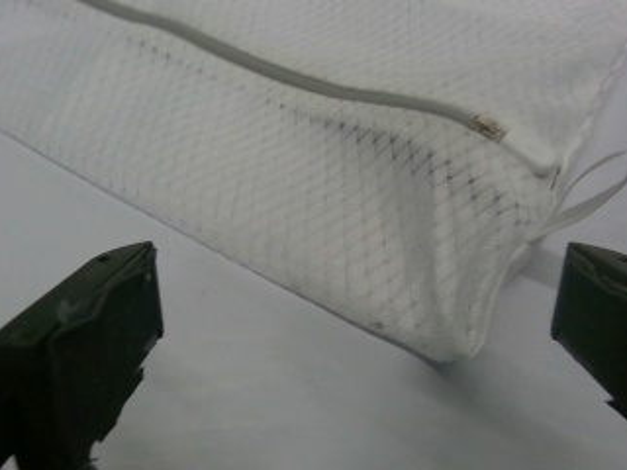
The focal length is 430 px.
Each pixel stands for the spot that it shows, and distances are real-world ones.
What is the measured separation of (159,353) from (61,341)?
0.080m

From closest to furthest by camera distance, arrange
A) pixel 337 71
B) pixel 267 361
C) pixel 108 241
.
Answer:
pixel 267 361 → pixel 108 241 → pixel 337 71

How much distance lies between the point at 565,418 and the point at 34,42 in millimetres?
283

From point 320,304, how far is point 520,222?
0.074 meters

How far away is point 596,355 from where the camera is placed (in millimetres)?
77

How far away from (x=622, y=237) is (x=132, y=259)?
0.161 metres

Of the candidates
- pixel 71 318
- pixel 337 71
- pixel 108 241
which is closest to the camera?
pixel 71 318

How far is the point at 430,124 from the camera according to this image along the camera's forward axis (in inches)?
6.63

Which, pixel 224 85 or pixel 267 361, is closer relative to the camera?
pixel 267 361

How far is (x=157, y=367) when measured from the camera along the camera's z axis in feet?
0.441

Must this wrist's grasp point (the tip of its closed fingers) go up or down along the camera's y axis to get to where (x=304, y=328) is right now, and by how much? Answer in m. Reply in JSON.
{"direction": "down", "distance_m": 0.024}

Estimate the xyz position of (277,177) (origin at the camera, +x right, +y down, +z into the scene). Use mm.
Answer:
(-14, -23, 167)

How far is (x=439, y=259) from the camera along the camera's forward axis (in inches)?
5.60

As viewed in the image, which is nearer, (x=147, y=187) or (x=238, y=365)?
(x=238, y=365)

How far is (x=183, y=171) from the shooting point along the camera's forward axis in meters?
0.171

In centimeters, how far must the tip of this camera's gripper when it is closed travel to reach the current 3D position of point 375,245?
3.9

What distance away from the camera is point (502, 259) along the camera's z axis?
0.457 ft

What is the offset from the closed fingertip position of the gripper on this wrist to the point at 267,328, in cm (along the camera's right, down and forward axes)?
(-2.5, 2.4, 2.6)

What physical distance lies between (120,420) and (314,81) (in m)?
0.152

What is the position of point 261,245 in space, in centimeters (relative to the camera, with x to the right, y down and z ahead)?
(-1.9, 0.4, 15.3)

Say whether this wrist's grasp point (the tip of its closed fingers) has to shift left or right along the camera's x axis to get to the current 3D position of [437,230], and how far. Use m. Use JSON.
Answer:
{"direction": "right", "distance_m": 0.033}

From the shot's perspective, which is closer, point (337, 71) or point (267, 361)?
point (267, 361)

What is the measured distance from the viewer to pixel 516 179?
0.502 feet

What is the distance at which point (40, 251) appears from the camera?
0.159 metres

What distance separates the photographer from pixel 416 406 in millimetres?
123

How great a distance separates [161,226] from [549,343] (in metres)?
0.138

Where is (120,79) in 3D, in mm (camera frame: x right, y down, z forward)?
(-92, -74, 202)
